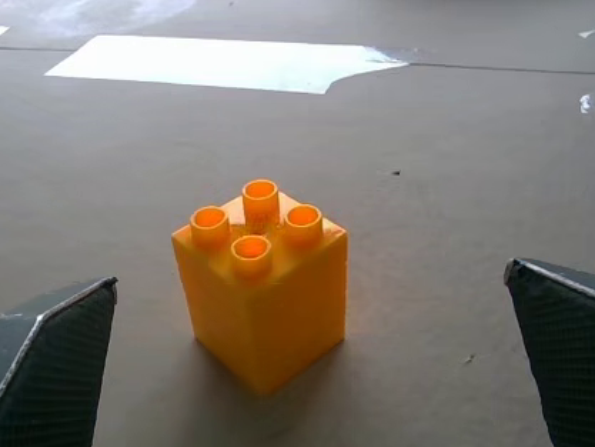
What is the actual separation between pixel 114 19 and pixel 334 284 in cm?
34.5

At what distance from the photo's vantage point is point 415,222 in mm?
207

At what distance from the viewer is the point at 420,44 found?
34.8 cm

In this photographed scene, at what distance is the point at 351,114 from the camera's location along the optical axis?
282 millimetres

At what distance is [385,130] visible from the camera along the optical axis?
0.266 metres

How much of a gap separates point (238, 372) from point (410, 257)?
7.2cm

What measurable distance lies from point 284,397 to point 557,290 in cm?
8.2

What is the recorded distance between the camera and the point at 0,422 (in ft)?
0.191

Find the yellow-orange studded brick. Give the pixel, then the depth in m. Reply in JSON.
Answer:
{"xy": [258, 282], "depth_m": 0.131}

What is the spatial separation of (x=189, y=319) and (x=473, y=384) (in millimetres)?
83

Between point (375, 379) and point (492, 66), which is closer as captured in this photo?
point (375, 379)

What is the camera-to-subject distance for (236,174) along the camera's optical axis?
240mm

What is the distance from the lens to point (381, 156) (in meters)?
0.246

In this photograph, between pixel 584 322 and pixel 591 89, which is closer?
pixel 584 322

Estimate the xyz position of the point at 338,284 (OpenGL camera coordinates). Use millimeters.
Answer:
(11, -16, -149)

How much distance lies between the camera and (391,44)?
0.351 metres

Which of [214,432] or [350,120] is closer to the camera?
[214,432]

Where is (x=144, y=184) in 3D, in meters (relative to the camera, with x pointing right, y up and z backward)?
(-0.065, 0.016, -0.237)
